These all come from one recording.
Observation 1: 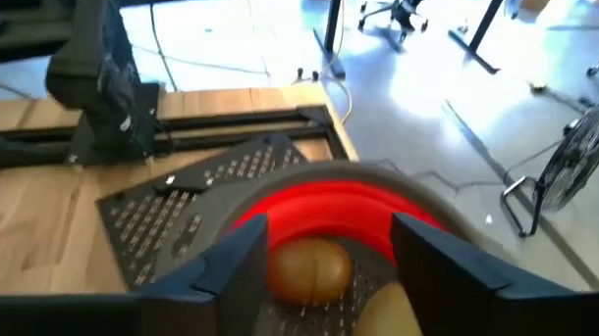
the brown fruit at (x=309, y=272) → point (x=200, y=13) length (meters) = 3.262
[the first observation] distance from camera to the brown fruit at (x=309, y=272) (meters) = 0.237
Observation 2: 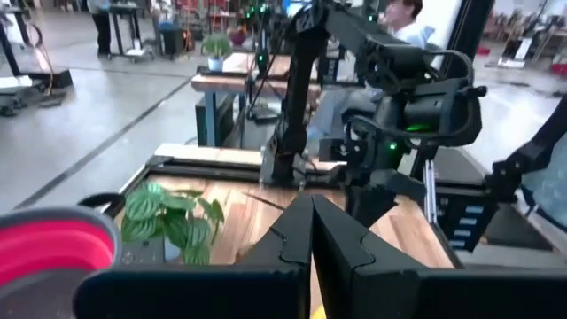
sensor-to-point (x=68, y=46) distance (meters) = 5.093
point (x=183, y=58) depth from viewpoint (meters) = 5.421
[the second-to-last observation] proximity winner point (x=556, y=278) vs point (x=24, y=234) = point (x=24, y=234)
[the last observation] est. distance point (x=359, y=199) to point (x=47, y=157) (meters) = 2.914
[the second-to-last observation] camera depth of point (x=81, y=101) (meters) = 0.436
